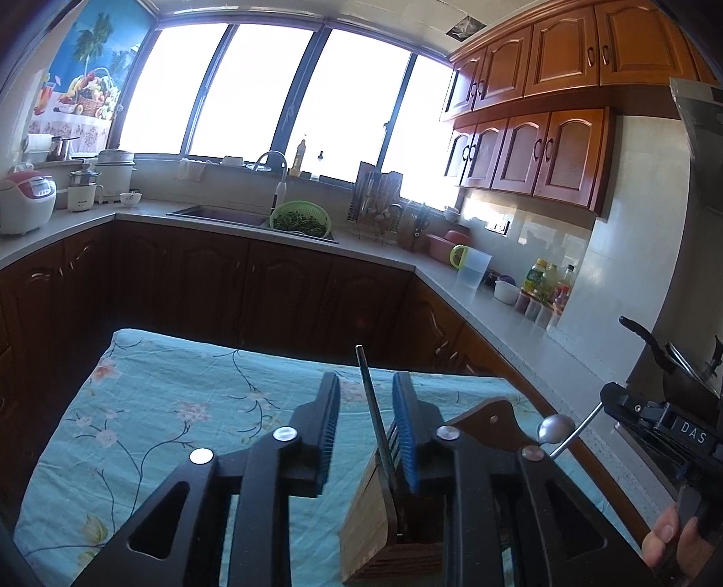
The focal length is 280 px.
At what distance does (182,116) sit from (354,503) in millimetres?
2135

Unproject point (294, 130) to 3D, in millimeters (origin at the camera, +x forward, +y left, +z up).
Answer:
(1535, 427, 1040)

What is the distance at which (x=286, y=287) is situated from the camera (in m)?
1.156

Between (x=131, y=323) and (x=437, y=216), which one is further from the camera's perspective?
(x=437, y=216)

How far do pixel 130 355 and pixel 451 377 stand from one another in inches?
22.54

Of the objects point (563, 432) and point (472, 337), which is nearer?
point (563, 432)

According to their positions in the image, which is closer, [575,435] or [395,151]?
[575,435]

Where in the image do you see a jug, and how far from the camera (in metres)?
(473,266), 1.117 metres

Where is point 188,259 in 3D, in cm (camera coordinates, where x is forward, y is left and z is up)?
(101.8, 72.8, 15.3)

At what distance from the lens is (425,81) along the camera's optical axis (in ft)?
5.038

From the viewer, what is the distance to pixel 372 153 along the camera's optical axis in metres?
1.687

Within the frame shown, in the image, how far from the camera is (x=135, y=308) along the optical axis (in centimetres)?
101.7

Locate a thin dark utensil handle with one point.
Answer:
[367, 389]

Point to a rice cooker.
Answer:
(25, 202)

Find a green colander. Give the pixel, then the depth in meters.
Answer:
[300,219], 1.335 meters

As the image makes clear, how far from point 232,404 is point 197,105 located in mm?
1944

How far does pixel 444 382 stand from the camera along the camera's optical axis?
49.6cm

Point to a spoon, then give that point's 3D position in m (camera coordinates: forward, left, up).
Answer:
[556,427], at (0.176, -0.165, -0.111)

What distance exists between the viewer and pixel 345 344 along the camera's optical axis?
1313 mm

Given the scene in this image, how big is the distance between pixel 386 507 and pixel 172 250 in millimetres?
1227

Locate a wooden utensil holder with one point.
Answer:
[367, 520]

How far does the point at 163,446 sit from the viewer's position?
0.212 metres

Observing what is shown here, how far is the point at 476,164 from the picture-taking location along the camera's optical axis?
1.324 m
